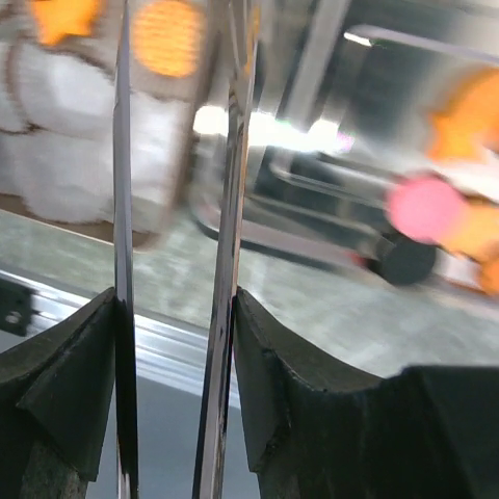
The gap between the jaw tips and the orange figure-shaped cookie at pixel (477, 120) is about 0.23 metres.
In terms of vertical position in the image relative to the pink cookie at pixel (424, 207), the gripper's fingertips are further down.
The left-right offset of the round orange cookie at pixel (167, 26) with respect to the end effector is 0.01 metres left.
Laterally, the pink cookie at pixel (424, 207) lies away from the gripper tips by 0.17 metres right.
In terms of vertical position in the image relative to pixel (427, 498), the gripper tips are further up.
